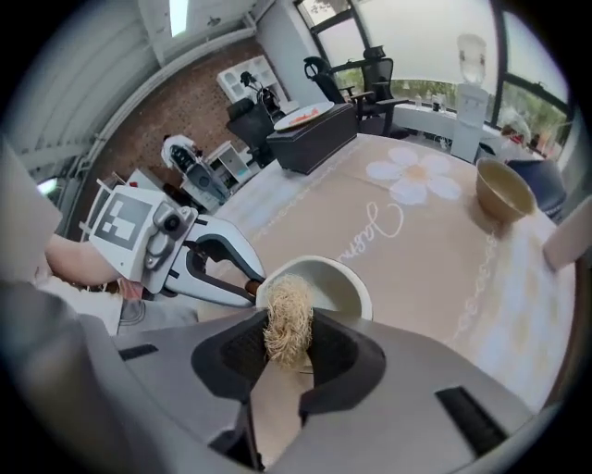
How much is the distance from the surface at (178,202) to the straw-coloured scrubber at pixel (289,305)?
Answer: 312.4 cm
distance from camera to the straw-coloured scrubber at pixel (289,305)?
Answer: 9.0 cm
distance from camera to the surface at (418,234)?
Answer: 14.7 cm
